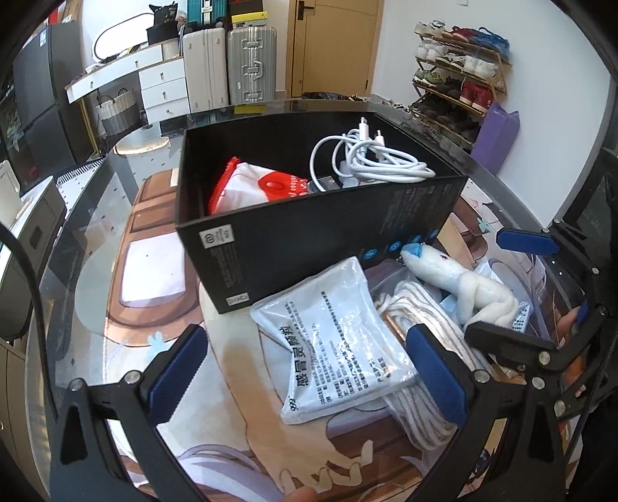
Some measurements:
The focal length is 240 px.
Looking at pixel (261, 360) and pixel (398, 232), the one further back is pixel (398, 232).
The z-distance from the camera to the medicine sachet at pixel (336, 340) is five inches.
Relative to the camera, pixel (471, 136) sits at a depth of forty-two inches.
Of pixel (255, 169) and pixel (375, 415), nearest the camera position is pixel (375, 415).
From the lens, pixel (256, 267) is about five inches away.
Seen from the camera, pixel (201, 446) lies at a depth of three inches.
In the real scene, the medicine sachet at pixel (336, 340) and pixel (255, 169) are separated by five inches, point to point.
